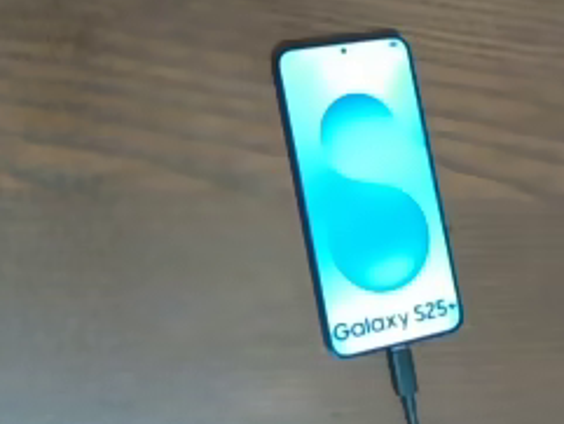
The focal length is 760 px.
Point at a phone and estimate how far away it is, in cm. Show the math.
Location: (347, 76)
Edge pixels: (337, 38), (397, 344)
Size in the image = √((397 - 337)² + (344 - 38)²) = 312 px
True size ≈ 15.8 cm
Depth = focal length · true size / size in the image = 760 · 15.8 / 312 = 38.5 cm
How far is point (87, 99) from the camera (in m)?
0.359
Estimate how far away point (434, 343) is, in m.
0.397
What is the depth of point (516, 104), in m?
0.429
